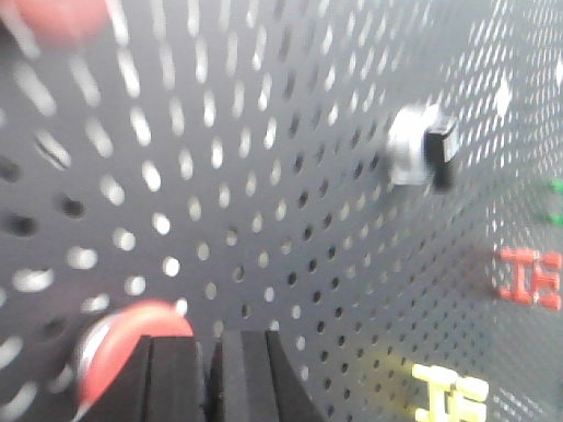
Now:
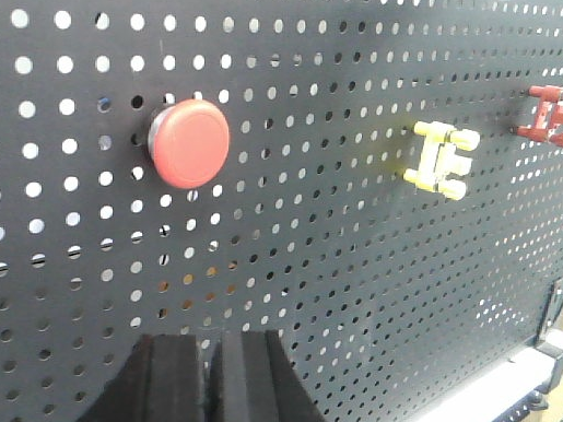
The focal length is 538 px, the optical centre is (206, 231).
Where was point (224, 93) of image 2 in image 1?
out of view
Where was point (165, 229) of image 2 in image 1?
out of view
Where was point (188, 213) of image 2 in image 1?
out of view
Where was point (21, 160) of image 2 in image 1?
out of view
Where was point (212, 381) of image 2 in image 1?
on the gripper
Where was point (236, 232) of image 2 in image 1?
out of view
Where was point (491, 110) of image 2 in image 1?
[472, 296]
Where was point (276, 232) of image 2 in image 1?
out of view
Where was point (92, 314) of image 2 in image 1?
out of view
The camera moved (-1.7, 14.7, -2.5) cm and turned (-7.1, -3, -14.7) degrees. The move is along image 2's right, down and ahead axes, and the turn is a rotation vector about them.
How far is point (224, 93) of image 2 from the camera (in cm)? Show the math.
Match in image 1: out of view, so can't triangulate
Depth by eye ≈ 26.6 cm
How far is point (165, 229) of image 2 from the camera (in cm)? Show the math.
Match in image 1: out of view, so can't triangulate
Depth by eye ≈ 27.6 cm
